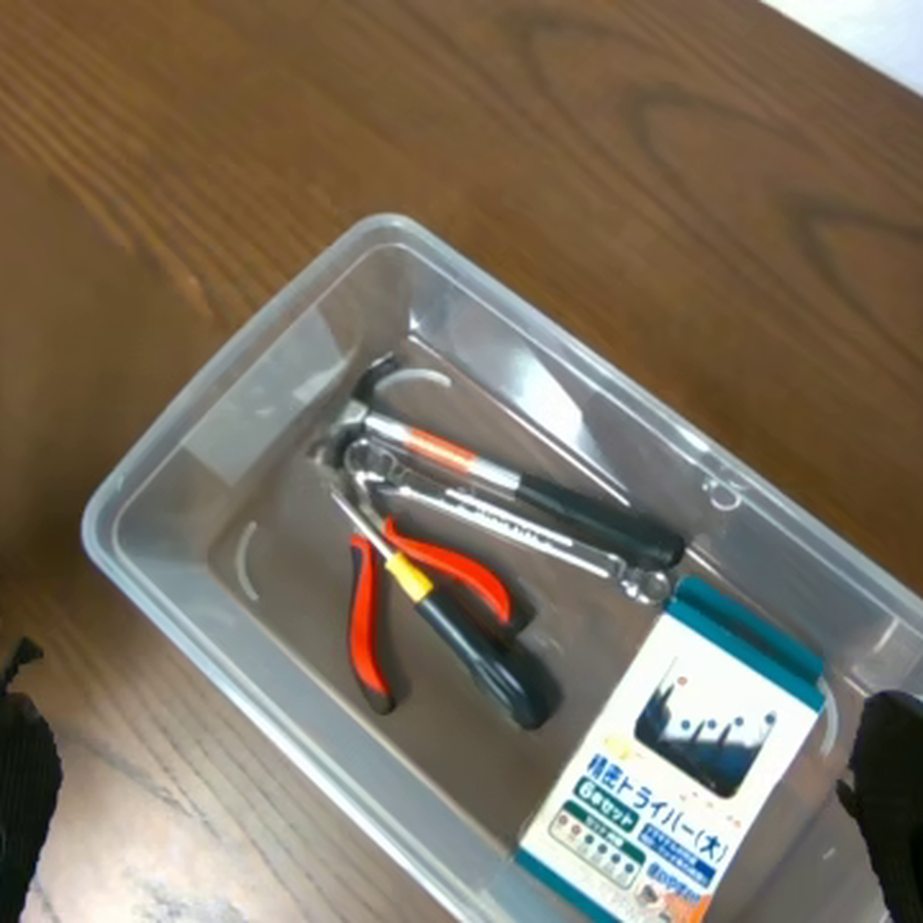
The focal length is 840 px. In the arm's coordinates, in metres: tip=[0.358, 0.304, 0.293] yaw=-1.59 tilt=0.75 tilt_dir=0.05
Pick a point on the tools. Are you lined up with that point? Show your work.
Tools: pixel (434, 611)
Going straight down, the gripper lands at: (486, 739)
Offset right in the picture: about -0.024 m
Offset up in the picture: about 0.057 m
Picture right, in the arm's axes = (cos(yaw), sin(yaw)) = (cos(-1.59), sin(-1.59)) = (-0.019, -1.000)
Picture up, in the arm's axes = (-sin(yaw), cos(yaw)) = (1.000, -0.019)
Move = offset right * picture right + offset up * picture up = -0.024 * (-0.019, -1.000) + 0.057 * (1.000, -0.019) = (0.057, 0.023) m
New position = tip + move = (0.358, 0.304) + (0.057, 0.023) = (0.415, 0.327) m
Length of the move = sqrt(0.057^2 + 0.023^2) = 0.061 m
Lined up (within 0.02 m)? 0.061 >= 0.02, so no
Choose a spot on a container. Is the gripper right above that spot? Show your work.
Container: pixel (237, 360)
Going straight down, the gripper lands at: (486, 739)
Offset right in the picture: about -0.091 m
Offset up in the picture: about 0.135 m
Picture right, in the arm's axes = (cos(yaw), sin(yaw)) = (cos(-1.59), sin(-1.59)) = (-0.019, -1.000)
Picture up, in the arm's axes = (-sin(yaw), cos(yaw)) = (1.000, -0.019)
Move = offset right * picture right + offset up * picture up = -0.091 * (-0.019, -1.000) + 0.135 * (1.000, -0.019) = (0.137, 0.088) m
New position = tip + move = (0.358, 0.304) + (0.137, 0.088) = (0.495, 0.392) m
Length of the move = sqrt(0.137^2 + 0.088^2) = 0.163 m
Lined up (within 0.02 m)? 0.163 >= 0.02, so no
